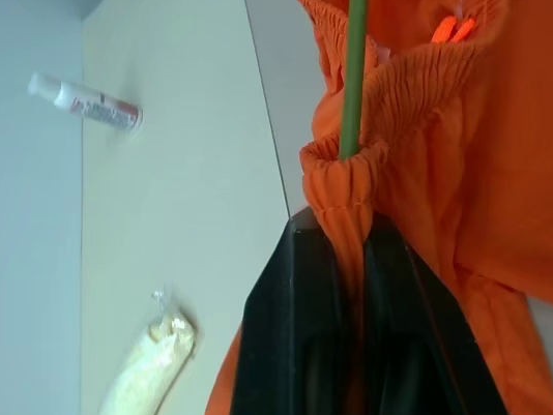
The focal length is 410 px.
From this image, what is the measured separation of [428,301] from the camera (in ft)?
0.21

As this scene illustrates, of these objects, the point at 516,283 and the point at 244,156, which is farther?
the point at 244,156

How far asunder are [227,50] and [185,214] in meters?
0.18

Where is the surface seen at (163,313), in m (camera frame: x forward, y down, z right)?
(0.422, 0.107, -0.115)

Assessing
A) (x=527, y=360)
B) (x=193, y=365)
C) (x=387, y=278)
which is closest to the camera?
(x=387, y=278)

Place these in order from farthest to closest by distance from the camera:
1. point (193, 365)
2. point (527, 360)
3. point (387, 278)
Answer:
point (193, 365), point (527, 360), point (387, 278)

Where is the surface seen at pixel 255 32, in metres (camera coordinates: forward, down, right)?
(0.418, -0.181, -0.022)

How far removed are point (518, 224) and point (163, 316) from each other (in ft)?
1.10

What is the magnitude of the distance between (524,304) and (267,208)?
21.8 centimetres

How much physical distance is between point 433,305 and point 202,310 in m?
0.35

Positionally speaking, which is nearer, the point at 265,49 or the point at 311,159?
the point at 311,159

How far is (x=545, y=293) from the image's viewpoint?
182 mm

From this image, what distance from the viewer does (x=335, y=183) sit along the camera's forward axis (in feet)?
0.23

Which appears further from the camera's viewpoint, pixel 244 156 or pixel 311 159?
pixel 244 156

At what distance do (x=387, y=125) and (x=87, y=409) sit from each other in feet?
1.80

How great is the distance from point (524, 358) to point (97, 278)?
507 millimetres

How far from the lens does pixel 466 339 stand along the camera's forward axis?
0.06 metres

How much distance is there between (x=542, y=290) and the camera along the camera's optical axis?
18.2 cm

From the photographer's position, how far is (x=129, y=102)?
576mm

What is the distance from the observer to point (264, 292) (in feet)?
0.21

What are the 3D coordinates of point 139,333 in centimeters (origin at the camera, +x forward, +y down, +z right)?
(45.8, 13.9, -15.1)

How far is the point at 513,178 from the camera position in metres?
0.20

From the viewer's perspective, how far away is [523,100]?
0.20 metres
